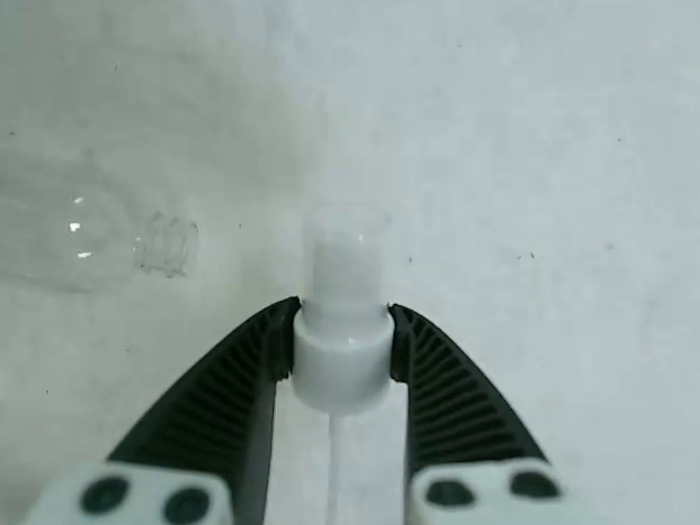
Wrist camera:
point <415, 237> depth	172 mm.
distance camera to point <187, 12>	151 mm.
greater camera distance (point <388, 319>, point <387, 498>)	Point <387, 498>.
depth of point <567, 343>	187 mm.
